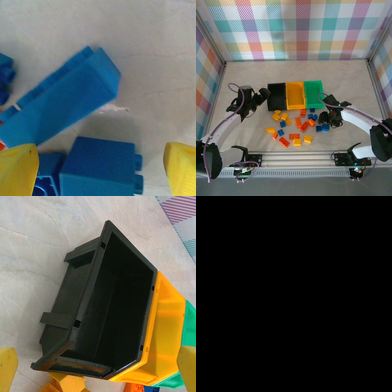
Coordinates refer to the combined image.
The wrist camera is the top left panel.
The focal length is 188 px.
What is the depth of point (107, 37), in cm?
9.9
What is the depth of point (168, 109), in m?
0.11
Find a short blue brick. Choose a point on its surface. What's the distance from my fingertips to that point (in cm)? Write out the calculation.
Where the fingertips would meet: at (100, 152), depth: about 9.3 cm
Short blue brick: at (101, 165), depth: about 10.0 cm
Ahead = object depth - fingertip depth = 10.0 - 9.3 = 0.7 cm
Right of the fingertips: about 0.1 cm
Down from the fingertips: about 1.0 cm
Distance = sqrt(ahead^2 + right^2 + down^2) = sqrt(0.7^2 + 0.1^2 + 1.0^2) = 1.2 cm
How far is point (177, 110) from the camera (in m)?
0.10
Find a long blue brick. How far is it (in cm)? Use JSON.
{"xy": [59, 100], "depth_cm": 8.0}
